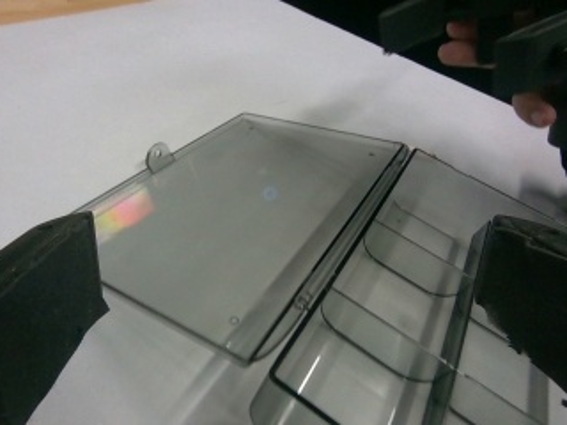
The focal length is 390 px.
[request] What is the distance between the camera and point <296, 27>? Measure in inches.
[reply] 19.2in
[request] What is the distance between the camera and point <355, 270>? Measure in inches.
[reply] 8.7in
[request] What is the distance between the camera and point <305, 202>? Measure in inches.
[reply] 9.9in
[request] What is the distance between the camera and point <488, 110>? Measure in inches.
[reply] 17.9in
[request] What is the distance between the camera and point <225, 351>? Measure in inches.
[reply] 6.5in
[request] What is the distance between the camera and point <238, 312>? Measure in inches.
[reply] 7.1in
